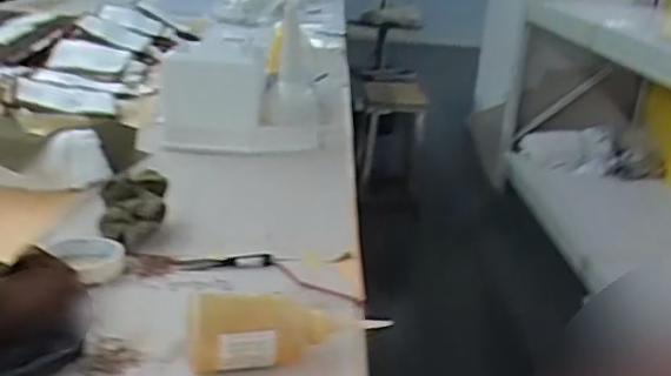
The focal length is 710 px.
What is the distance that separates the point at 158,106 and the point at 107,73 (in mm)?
262

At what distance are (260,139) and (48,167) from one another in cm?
33.0

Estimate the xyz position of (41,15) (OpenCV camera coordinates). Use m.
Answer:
(-0.902, -0.529, 2.171)

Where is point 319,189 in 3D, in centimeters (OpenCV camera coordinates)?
(-3.0, 0.3, 135.7)

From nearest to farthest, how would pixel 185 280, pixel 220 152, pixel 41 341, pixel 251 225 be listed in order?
pixel 41 341
pixel 185 280
pixel 220 152
pixel 251 225

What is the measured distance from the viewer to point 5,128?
958 mm

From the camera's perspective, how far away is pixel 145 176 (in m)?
0.852

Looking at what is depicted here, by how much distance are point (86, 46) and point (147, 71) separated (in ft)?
0.476

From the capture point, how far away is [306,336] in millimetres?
610

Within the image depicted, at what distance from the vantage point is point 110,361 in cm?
60.7

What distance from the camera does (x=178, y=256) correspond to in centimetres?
80.4

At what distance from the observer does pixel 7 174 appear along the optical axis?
3.031ft

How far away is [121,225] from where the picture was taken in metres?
0.789

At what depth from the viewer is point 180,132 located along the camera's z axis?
1.140 m

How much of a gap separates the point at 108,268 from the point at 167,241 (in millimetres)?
101

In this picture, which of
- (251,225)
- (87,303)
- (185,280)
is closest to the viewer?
(87,303)

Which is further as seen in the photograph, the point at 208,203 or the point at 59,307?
the point at 208,203

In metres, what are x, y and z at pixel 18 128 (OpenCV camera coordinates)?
(-0.427, -0.080, 0.953)

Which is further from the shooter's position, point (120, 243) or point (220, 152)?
point (220, 152)

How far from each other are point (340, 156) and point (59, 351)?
32.09 inches

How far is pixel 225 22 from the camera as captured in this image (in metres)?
2.399

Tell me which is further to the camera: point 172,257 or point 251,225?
point 251,225

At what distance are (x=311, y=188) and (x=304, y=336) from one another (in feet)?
2.421
